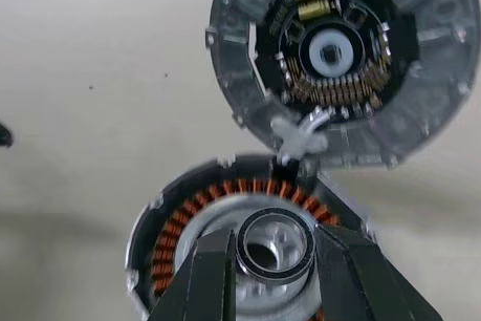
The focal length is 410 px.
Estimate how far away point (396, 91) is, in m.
0.13
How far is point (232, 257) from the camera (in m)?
0.08
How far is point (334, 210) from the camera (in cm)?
15.5
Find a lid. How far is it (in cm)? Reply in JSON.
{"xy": [344, 46], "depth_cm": 13.1}
